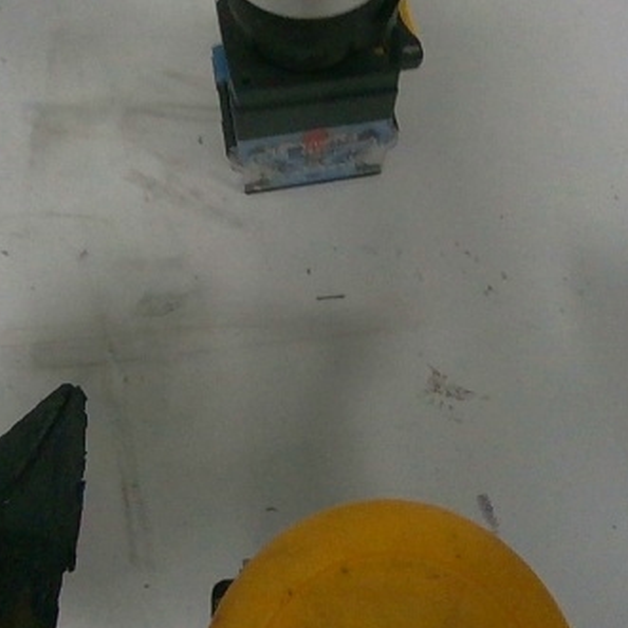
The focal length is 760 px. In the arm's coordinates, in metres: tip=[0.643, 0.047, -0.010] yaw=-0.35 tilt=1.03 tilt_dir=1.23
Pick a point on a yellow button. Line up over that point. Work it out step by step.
Yellow button: at (389, 592)
Spot straight below the gripper: (344, 465)
Offset right in the picture ≈ 0.001 m
Offset up in the picture ≈ -0.025 m
Picture right, in the arm's axes = (cos(yaw), sin(yaw)) = (cos(-0.35), sin(-0.35)) = (0.939, -0.343)
Picture up, in the arm's axes = (-sin(yaw), cos(yaw)) = (0.343, 0.939)
Move = offset right × picture right + offset up × picture up = 0.001 × (0.939, -0.343) + (-0.025) × (0.343, 0.939) = (-0.008, -0.024) m
Target = tip + move = (0.643, 0.047) + (-0.008, -0.024) = (0.635, 0.023) m
Length of the move = √((-0.008)² + (-0.024)²) = 0.025 m
Lined up already (within 0.02 m)? 0.025 ≥ 0.02, so no
